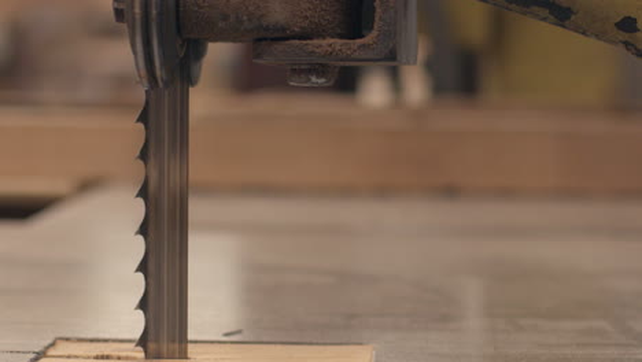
I need the width of the vertical metal blade at (165,220). Use cm. Round it. Digits only.

1

So how far away from us is the vertical metal blade at (165,220) in this picture (cm)? Round it. Digits only.

36

camera to the screw at (313,74) distance pls
Use cm. Round it. Digits only.

34

